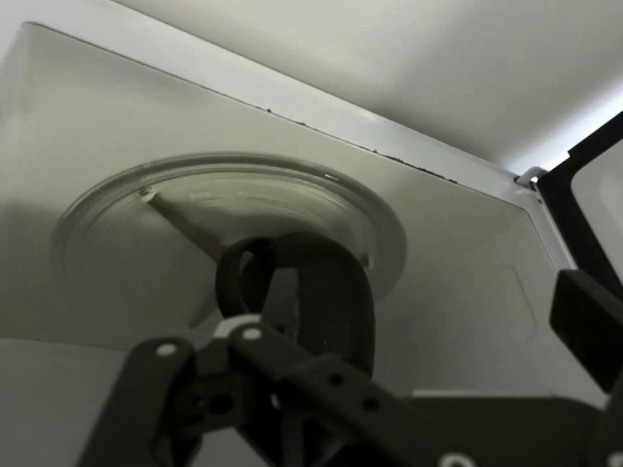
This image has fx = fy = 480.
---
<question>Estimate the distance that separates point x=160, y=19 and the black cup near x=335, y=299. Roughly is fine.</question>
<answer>20 cm</answer>
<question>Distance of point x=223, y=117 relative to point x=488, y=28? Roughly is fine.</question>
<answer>18 cm</answer>
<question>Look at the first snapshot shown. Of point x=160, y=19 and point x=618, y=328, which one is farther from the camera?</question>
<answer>Point x=160, y=19</answer>
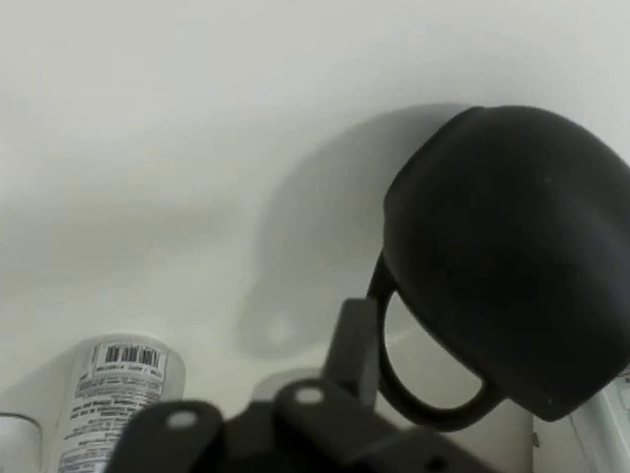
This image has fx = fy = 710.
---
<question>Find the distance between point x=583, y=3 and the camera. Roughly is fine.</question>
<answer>27 cm</answer>
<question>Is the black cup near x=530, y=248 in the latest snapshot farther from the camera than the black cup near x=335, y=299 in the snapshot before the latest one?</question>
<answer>No</answer>
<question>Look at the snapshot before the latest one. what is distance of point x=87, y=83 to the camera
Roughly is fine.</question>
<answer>26 cm</answer>
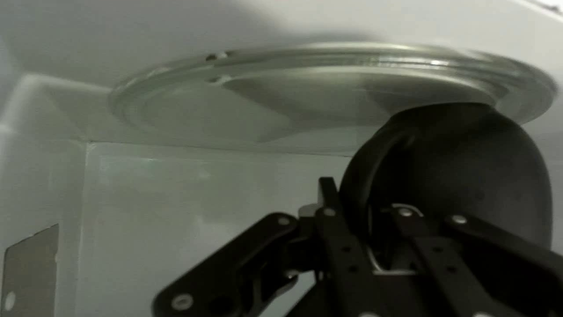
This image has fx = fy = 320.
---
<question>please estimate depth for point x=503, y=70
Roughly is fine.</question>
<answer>13 cm</answer>
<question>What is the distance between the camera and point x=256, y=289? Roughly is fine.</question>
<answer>10 cm</answer>
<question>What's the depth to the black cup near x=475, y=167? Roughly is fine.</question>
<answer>15 cm</answer>
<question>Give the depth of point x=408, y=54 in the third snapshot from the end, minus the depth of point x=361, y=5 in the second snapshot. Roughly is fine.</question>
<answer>4 cm</answer>
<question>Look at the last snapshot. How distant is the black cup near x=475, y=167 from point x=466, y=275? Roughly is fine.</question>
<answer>8 cm</answer>
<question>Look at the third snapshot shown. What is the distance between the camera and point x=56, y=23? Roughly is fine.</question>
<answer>10 cm</answer>
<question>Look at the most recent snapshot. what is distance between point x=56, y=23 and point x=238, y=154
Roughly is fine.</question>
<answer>30 cm</answer>
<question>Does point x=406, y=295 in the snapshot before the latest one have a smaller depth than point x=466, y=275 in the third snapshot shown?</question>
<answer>No</answer>
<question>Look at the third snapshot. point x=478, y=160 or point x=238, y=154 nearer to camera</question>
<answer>Point x=478, y=160</answer>
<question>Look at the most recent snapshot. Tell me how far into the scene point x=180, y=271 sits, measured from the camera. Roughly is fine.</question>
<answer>37 cm</answer>
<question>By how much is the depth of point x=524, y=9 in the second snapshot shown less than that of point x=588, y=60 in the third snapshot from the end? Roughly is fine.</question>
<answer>5 cm</answer>
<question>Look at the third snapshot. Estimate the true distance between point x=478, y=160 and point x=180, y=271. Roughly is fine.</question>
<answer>33 cm</answer>
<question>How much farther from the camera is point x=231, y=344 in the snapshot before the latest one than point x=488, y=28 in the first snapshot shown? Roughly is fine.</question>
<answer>10 cm</answer>
